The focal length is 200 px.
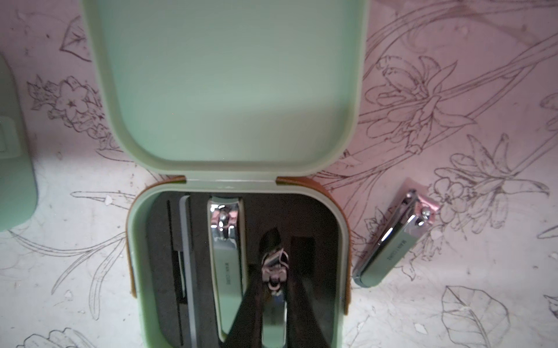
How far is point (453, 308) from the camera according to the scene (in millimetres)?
110

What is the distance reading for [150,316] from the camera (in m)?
0.110

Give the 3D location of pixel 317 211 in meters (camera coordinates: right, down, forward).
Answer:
(0.021, 0.019, 0.096)

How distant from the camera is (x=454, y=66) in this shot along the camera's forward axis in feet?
0.297

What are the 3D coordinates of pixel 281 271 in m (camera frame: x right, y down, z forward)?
(0.003, 0.043, 0.089)

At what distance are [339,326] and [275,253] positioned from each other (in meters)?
0.056

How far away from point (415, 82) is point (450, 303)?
115 millimetres

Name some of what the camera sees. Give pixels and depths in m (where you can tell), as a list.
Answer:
- open case (235, 90): 0.098 m
- small clipper (274, 313)
- loose clipper (393, 250): 0.099 m
- matt tan band (348, 278)
- seated clipper (228, 259): 0.100 m

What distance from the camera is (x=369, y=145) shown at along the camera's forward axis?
0.099 metres

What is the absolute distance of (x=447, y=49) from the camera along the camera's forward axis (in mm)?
90

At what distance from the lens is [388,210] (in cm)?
10.5

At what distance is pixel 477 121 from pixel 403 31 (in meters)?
0.054

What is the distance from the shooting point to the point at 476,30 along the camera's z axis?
0.088 meters

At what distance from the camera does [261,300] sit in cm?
7.6

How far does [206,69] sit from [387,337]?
0.174 metres
